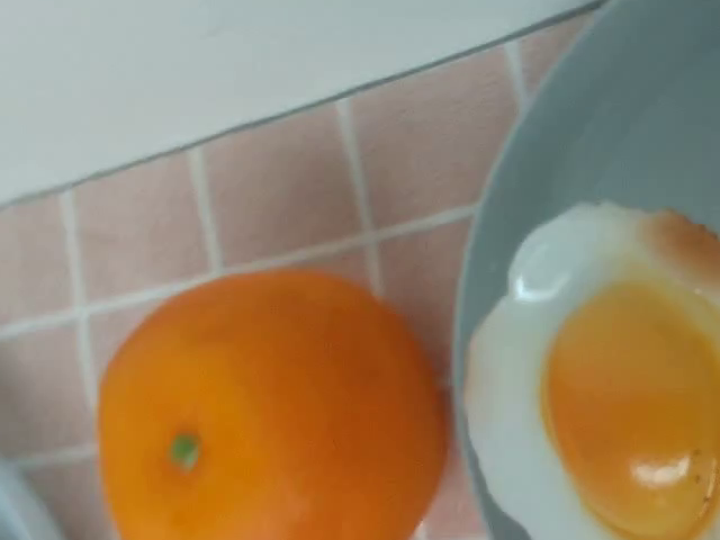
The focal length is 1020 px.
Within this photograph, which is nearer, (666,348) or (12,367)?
(666,348)

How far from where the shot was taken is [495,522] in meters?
0.221

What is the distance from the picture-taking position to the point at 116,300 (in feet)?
1.014

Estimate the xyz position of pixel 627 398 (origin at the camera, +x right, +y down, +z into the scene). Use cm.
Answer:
(3.5, 1.7, 12.9)

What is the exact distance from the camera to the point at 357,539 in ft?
0.701

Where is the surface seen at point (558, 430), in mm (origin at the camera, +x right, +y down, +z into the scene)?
(27, 22, 135)

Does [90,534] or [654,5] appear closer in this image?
[654,5]

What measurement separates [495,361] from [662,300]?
0.092 feet

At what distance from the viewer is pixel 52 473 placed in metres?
0.322

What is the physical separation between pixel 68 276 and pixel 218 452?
128mm

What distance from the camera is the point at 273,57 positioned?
243 millimetres

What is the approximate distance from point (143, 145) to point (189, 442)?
0.108 m

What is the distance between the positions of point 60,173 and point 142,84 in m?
0.072

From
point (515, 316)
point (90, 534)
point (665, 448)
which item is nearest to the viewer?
point (665, 448)

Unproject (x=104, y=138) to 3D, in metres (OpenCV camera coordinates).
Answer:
(-0.066, -0.034, 0.285)

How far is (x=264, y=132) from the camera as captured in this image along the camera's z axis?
28.0 centimetres

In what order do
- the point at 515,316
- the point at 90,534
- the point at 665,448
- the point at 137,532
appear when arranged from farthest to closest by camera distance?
the point at 90,534 > the point at 137,532 > the point at 515,316 > the point at 665,448

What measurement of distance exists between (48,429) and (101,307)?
1.65 inches

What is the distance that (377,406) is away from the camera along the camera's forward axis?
0.214 meters

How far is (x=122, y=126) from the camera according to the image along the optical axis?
0.907ft

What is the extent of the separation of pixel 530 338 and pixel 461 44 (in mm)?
122

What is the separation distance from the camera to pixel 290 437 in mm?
207
